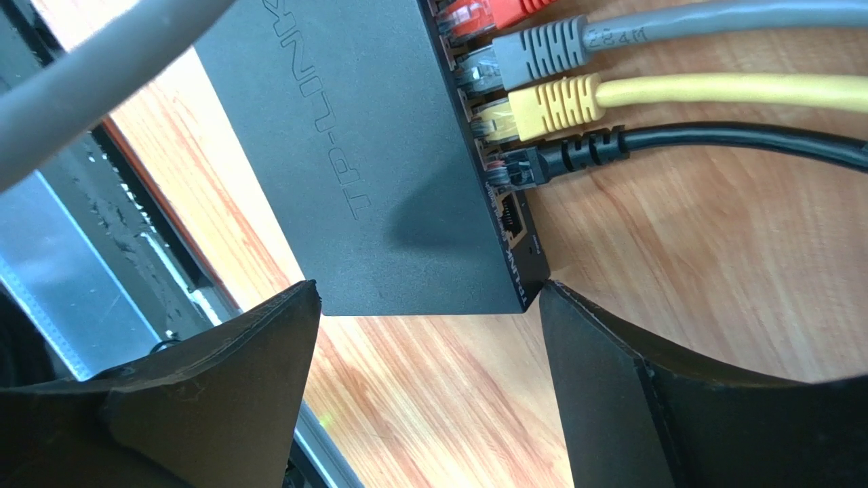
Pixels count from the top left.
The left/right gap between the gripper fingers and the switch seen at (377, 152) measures 1.5 centimeters to the left.
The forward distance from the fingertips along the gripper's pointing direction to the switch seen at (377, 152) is 2.5 centimeters.
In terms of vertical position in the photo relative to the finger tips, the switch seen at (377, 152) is further up.
